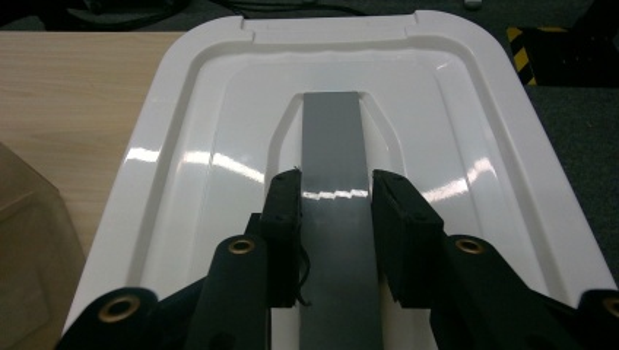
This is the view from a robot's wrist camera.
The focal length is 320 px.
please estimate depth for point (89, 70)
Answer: 35.8 cm.
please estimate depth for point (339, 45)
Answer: 20.4 cm.
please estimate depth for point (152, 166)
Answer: 15.1 cm.
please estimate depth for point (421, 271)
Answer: 7.4 cm.
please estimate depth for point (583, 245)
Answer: 10.9 cm.
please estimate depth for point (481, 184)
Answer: 14.5 cm.
